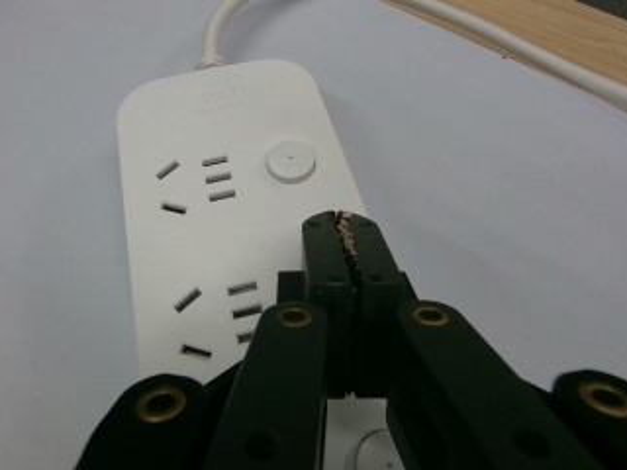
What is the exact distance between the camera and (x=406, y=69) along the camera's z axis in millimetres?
191

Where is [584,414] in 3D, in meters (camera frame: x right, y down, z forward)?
(0.034, 0.023, 0.055)

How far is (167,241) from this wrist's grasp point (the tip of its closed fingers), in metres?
0.046

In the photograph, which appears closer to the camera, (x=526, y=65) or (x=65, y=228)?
(x=65, y=228)

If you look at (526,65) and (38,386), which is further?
(526,65)

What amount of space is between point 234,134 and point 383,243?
0.068 meters

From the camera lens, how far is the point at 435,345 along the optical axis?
63 mm

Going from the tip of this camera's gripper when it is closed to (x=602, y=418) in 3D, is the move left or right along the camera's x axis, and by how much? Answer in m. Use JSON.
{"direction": "right", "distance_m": 0.030}

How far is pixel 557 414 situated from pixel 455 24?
0.656ft

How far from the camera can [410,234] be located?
0.153 meters

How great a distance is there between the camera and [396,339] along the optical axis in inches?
2.77

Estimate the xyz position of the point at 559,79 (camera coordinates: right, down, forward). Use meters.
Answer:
(0.109, -0.069, 0.190)

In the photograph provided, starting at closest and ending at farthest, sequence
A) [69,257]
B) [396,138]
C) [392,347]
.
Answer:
[392,347] < [69,257] < [396,138]

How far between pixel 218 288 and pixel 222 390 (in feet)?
0.153

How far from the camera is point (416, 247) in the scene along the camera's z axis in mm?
150

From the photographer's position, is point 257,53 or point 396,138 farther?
point 257,53

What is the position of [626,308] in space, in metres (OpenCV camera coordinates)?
(0.102, 0.024, 0.141)

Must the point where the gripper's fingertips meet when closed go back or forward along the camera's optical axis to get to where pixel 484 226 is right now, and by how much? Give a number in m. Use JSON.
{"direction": "forward", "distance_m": 0.042}

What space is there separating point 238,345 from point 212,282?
0.018m

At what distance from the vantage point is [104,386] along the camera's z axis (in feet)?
0.413

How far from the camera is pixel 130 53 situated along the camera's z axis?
0.633 ft

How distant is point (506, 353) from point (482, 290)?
0.069 ft

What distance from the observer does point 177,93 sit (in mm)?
140

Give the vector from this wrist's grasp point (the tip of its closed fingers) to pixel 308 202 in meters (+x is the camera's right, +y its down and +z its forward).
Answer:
(-0.007, -0.016, 0.009)

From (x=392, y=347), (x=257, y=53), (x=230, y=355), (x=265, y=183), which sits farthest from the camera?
(x=257, y=53)

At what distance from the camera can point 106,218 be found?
0.501 feet
